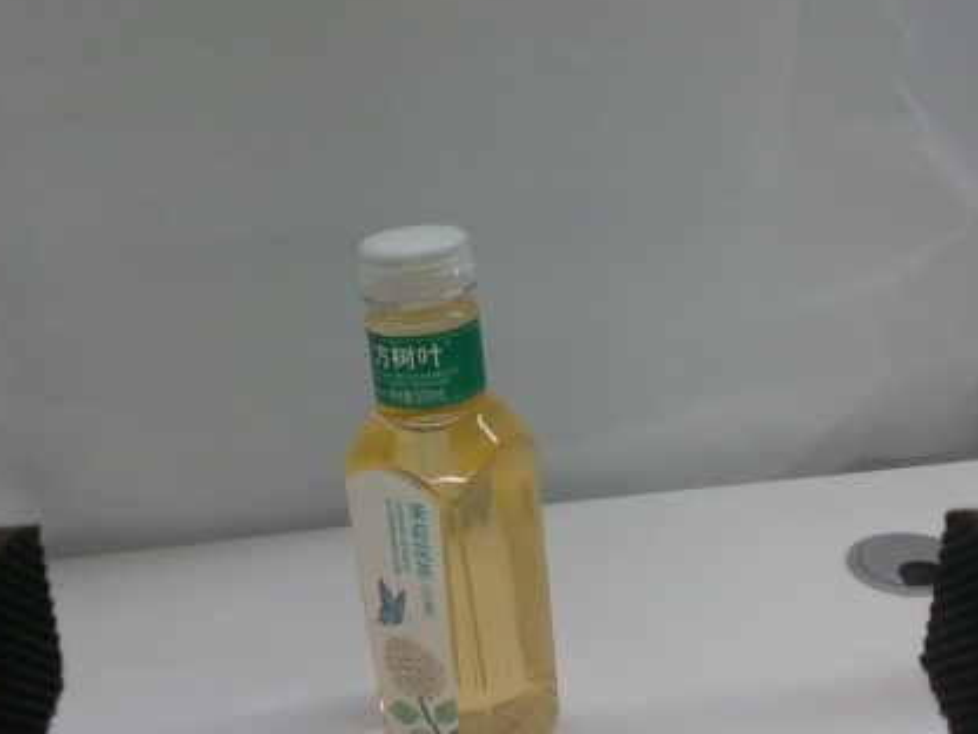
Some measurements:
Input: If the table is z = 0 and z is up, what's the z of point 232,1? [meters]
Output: 0.296 m
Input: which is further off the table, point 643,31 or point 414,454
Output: Point 643,31
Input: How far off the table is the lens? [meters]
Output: 0.271 m
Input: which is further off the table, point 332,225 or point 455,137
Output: Point 455,137
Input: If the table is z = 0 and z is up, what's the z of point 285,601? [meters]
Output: 0.000 m
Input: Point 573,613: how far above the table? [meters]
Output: 0.000 m
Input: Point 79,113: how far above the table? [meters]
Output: 0.251 m
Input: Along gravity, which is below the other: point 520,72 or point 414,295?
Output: Point 414,295
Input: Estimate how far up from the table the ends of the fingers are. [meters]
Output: 0.209 m
